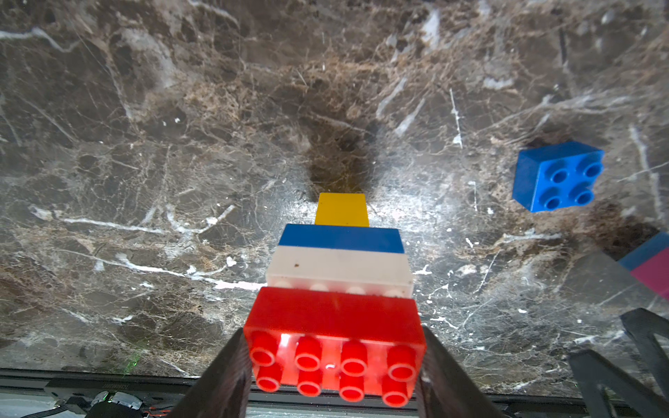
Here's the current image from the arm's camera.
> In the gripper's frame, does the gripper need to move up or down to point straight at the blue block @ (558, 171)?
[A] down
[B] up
[B] up
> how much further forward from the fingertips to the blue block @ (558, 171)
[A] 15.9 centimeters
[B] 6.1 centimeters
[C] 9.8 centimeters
[B] 6.1 centimeters
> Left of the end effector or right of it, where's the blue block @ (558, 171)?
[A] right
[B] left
[A] right
